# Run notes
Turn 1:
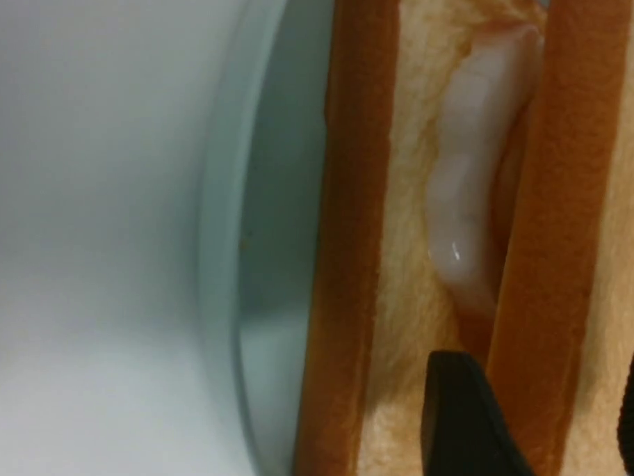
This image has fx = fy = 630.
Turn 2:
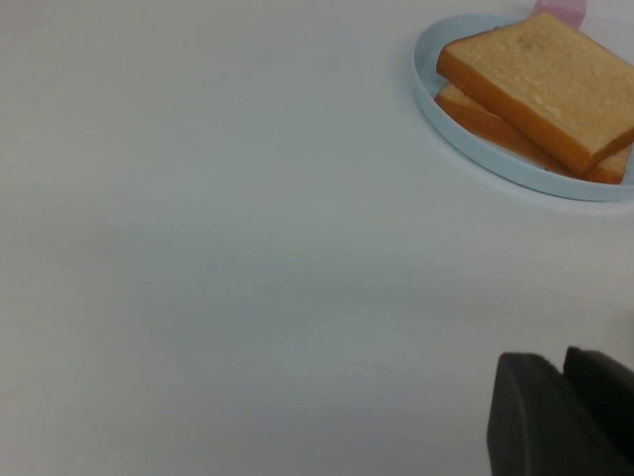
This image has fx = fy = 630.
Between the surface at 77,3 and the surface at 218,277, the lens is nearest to the surface at 218,277.
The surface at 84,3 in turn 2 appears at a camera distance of 0.410 m.
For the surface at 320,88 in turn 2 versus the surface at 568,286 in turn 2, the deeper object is the surface at 320,88 in turn 2.
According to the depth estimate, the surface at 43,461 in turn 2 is 0.208 m from the camera.
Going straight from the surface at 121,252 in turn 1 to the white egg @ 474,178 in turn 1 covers 0.066 m.
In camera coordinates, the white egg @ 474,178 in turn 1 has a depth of 0.121 m.
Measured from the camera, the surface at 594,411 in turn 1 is 0.119 m away.
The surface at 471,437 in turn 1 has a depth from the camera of 0.089 m.
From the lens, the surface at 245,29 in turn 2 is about 0.429 m away.
